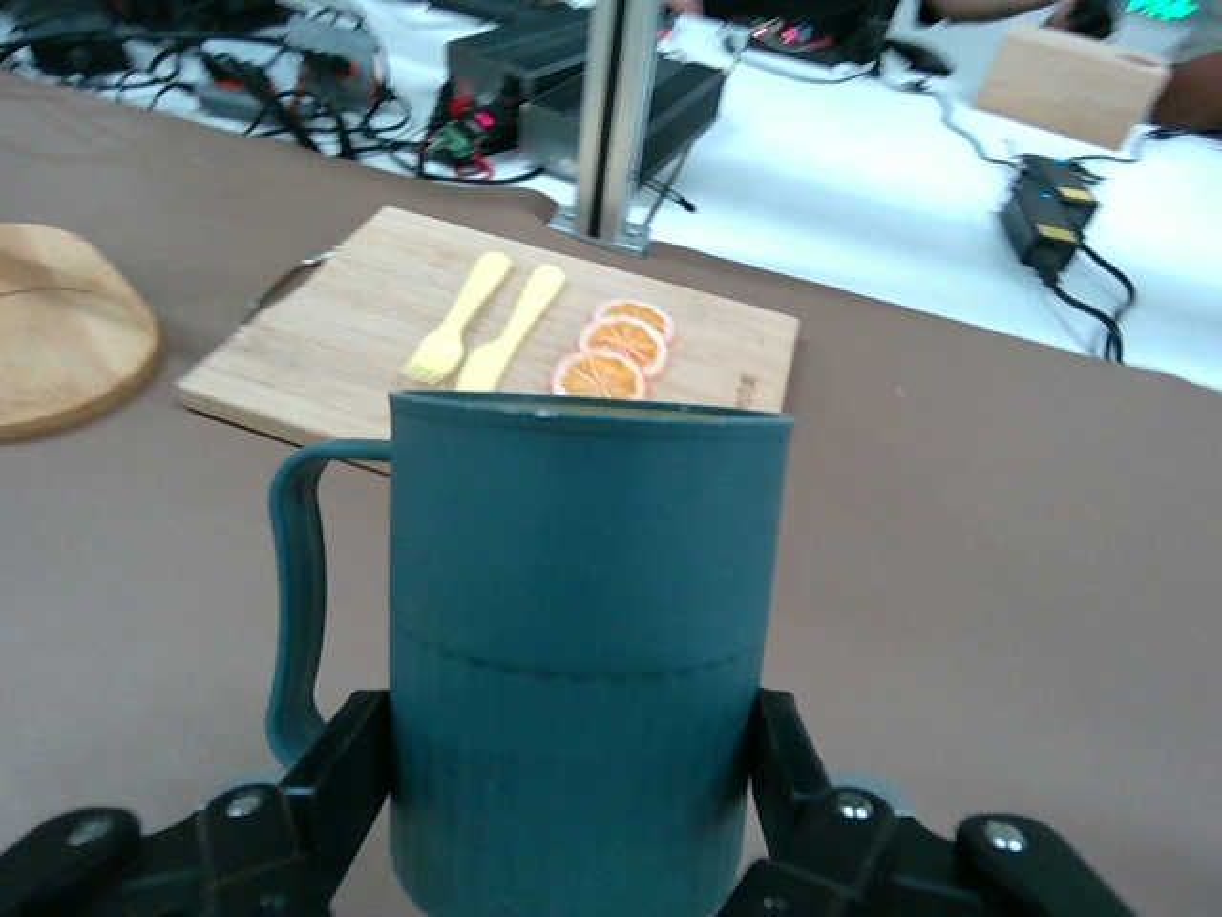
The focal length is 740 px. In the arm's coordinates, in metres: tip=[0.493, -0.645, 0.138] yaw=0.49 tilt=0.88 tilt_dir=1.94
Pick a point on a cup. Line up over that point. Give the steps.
Cup: at (583, 543)
Where the gripper would land: (570, 746)
Error right in the image: about -0.003 m
Error up in the image: about 0.001 m
Image right, in the arm's axes = (cos(yaw), sin(yaw)) = (cos(0.49), sin(0.49)) = (0.882, 0.471)
Image up, in the arm's axes = (-sin(yaw), cos(yaw)) = (-0.471, 0.882)
Move = error right * image right + error up * image up = -0.003 * (0.882, 0.471) + 0.001 * (-0.471, 0.882) = (-0.003, -0.001) m
Goal = tip + move = (0.493, -0.645) + (-0.003, -0.001) = (0.490, -0.646) m
Distance to move = sqrt((-0.003)^2 + (-0.001)^2) = 0.003 m
Lined up to begin with (within 0.02 m)? 0.003 < 0.02, so yes
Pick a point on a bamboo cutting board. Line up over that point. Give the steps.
Bamboo cutting board: at (308, 373)
Where the gripper would land: (570, 746)
Error right in the image: about -0.151 m
Error up in the image: about 0.272 m
Image right, in the arm's axes = (cos(yaw), sin(yaw)) = (cos(0.49), sin(0.49)) = (0.882, 0.471)
Image up, in the arm's axes = (-sin(yaw), cos(yaw)) = (-0.471, 0.882)
Move = error right * image right + error up * image up = -0.151 * (0.882, 0.471) + 0.272 * (-0.471, 0.882) = (-0.261, 0.169) m
Goal = tip + move = (0.493, -0.645) + (-0.261, 0.169) = (0.232, -0.476) m
Distance to move = sqrt((-0.261)^2 + 0.169^2) = 0.311 m
Lined up to begin with (within 0.02 m)? 0.311 >= 0.02, so no
